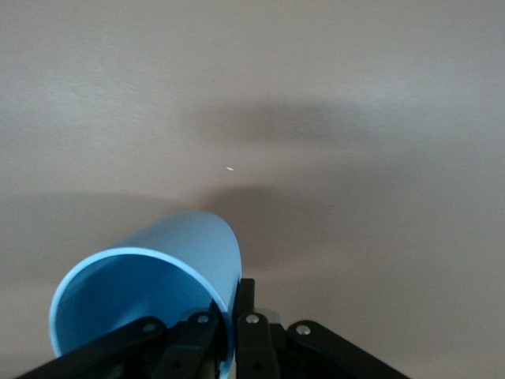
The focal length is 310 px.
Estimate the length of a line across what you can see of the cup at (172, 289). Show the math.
Actual span ~ 7.1 cm
Opposite edges: (65, 275), (235, 298)
Span in the image = sqrt((235 - 65)**2 + (298 - 275)**2) = 172 px
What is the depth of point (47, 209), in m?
0.243
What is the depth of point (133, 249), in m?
0.121
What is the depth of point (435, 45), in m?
0.254
